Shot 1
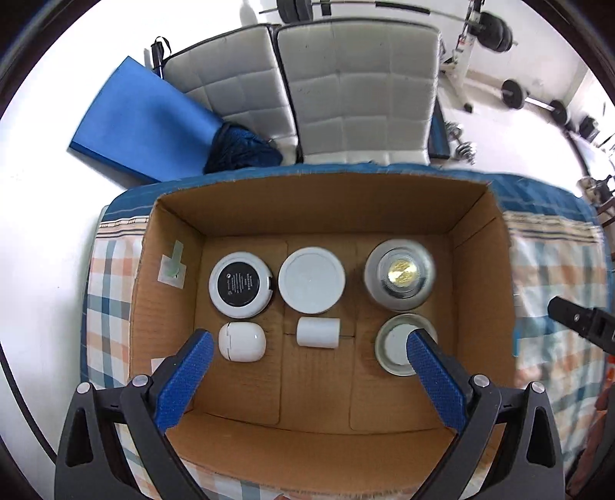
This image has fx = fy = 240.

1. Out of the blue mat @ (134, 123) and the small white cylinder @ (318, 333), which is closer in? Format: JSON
{"result": "small white cylinder"}
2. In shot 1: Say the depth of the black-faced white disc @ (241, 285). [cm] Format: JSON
{"result_cm": 24.6}
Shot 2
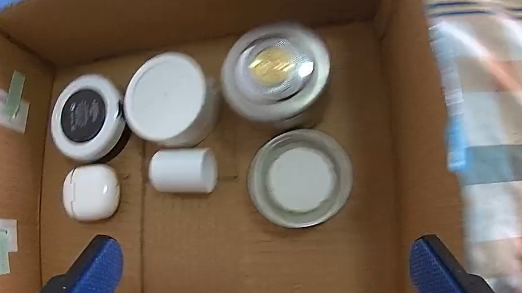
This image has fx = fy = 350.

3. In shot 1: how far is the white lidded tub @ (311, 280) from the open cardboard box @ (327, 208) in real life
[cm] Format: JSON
{"result_cm": 7.2}
